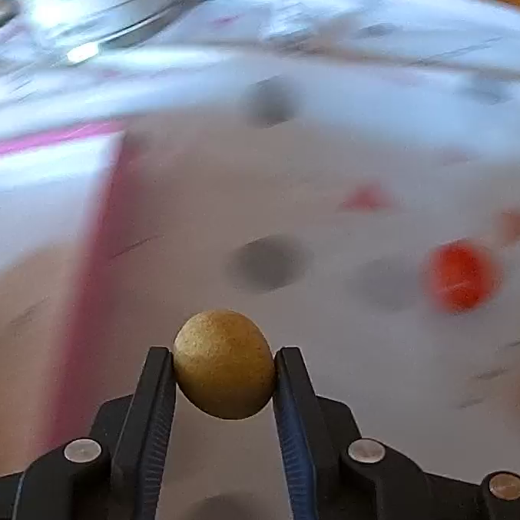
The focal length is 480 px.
**Question:** If the rule is 'grab the red tomato at 461,276 unless it is farther from the camera than the small tan round fruit at 223,364', should the red tomato at 461,276 be grabbed?
**Answer:** No.

**Question:** Which side of the red tomato at 461,276, right or left, should a spoon go if it must sit between the red tomato at 461,276 and the small tan round fruit at 223,364 in the picture?
**Answer:** Left.

**Question:** If x-coordinates increased from the right edge toward the left edge, would the small tan round fruit at 223,364 have a lower x-coordinate than the red tomato at 461,276?
**Answer:** No.

